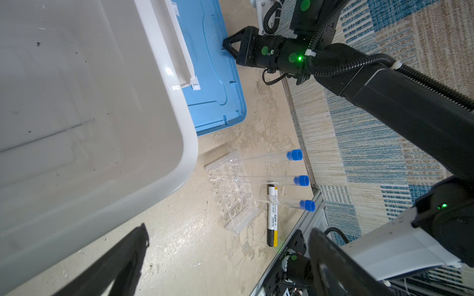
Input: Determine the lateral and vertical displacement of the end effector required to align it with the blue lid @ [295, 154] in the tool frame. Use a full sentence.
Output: The alignment correction needed for the blue lid @ [295, 154] in the gripper frame is 10.6 cm to the right and 4.0 cm down.
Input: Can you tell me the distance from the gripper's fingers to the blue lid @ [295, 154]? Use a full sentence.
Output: Distance from the claw tips to the blue lid @ [295, 154] is estimated at 19.1 cm.
